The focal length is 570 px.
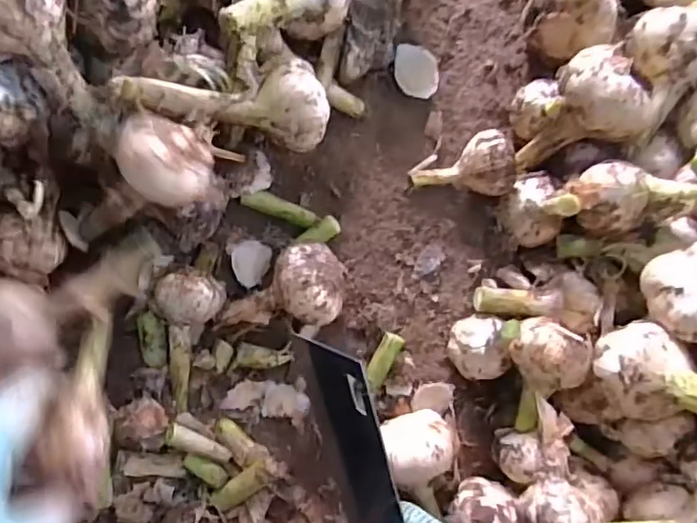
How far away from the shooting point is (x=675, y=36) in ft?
1.32

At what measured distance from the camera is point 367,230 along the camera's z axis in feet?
1.43

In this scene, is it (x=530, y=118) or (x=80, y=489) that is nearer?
(x=80, y=489)

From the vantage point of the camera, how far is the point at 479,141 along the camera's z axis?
421mm

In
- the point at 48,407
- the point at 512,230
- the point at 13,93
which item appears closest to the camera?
the point at 48,407

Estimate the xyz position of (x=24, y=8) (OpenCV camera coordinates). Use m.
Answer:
(-0.170, -0.132, 0.291)

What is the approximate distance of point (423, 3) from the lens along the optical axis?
0.46m

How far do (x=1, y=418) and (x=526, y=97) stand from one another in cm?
39.7

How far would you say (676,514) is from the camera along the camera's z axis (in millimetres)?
370

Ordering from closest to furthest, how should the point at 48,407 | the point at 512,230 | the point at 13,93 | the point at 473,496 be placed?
the point at 48,407 < the point at 13,93 < the point at 473,496 < the point at 512,230

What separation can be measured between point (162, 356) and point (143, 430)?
50mm

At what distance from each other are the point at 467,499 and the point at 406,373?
0.312 ft

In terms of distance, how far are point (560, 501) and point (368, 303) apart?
176 millimetres

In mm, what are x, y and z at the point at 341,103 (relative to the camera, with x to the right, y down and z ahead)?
(-7, -117, 429)

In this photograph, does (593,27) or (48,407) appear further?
(593,27)

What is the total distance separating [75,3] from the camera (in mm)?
319

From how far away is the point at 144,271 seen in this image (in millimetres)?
380

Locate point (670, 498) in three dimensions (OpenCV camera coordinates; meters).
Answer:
(0.209, 0.155, 0.382)

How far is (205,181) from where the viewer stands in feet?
1.10

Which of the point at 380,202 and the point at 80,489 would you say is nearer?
the point at 80,489

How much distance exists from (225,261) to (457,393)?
0.20 meters

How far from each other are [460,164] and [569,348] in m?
0.15

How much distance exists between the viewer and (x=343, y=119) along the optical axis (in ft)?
1.43
